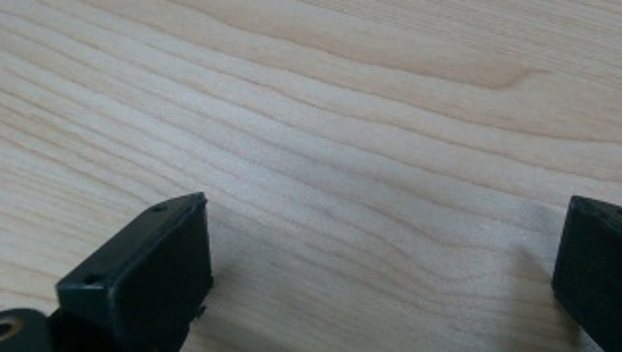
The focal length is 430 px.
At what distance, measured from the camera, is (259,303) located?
101 mm

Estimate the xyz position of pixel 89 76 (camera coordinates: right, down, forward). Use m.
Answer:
(-0.069, -0.031, 0.141)

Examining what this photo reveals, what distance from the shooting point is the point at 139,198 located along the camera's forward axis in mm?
118

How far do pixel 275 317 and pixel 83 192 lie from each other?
63 mm

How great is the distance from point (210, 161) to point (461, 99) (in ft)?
0.25

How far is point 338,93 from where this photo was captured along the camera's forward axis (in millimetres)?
131

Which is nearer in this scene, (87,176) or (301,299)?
(301,299)

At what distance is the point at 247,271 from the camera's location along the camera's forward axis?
0.10m

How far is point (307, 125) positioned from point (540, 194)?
0.219 ft

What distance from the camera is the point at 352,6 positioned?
0.15m

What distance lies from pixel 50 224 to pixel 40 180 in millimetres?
15

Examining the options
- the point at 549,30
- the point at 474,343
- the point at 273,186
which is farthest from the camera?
the point at 549,30

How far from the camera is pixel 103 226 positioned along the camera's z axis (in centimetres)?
11.4

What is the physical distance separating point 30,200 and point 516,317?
0.13 metres

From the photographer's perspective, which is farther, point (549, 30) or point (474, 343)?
point (549, 30)

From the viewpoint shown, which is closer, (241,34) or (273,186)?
(273,186)

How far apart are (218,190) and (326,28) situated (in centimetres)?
6.8

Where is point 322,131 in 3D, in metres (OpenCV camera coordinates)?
(0.004, -0.013, 0.125)

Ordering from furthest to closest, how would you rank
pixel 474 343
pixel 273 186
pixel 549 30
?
1. pixel 549 30
2. pixel 273 186
3. pixel 474 343

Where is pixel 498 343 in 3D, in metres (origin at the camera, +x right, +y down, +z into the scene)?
(0.043, 0.038, 0.093)

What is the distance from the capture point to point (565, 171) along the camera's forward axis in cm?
11.3

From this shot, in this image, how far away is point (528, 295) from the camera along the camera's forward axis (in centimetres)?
9.7

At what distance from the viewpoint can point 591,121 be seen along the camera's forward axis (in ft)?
0.40
